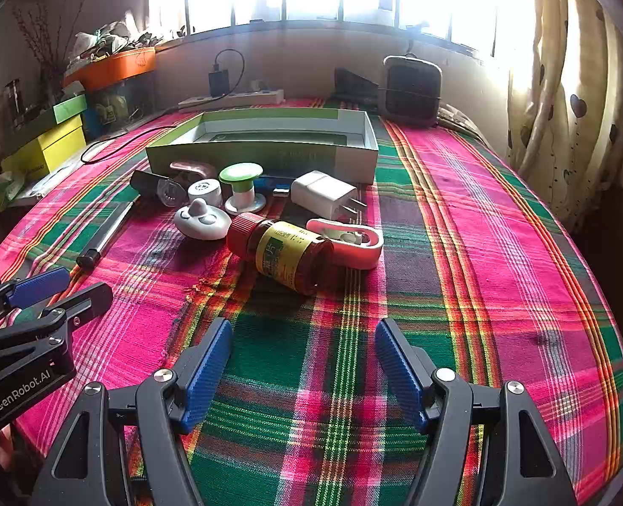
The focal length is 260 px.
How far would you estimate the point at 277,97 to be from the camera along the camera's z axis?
507 mm

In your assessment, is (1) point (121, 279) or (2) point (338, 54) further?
(2) point (338, 54)

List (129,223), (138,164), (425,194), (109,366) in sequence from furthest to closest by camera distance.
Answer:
(138,164)
(425,194)
(129,223)
(109,366)

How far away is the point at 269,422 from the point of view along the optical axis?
0.090m

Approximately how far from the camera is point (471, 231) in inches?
7.48

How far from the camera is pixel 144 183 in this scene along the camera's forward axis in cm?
19.6

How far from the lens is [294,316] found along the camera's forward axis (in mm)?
131

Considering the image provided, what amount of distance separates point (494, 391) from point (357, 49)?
0.687 metres

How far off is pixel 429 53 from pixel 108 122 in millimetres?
853

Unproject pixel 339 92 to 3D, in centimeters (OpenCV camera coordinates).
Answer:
(7.2, -40.1, 56.1)

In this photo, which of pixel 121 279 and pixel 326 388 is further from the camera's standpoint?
pixel 121 279

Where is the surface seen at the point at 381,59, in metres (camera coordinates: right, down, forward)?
(0.175, -0.472, 0.491)

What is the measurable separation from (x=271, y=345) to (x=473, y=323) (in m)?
0.114

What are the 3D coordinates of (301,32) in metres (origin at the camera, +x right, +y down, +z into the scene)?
(-0.018, -0.543, 0.470)

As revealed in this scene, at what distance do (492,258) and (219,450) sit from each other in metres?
0.210

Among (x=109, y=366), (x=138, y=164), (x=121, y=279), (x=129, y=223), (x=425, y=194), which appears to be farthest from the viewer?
(x=138, y=164)

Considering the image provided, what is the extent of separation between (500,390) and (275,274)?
0.370 feet

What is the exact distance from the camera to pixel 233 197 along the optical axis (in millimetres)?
197

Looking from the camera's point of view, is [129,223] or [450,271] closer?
[450,271]

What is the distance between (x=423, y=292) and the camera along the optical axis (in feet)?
0.470

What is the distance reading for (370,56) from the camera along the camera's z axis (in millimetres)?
491

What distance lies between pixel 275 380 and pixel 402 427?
60mm

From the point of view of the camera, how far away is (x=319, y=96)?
581 mm
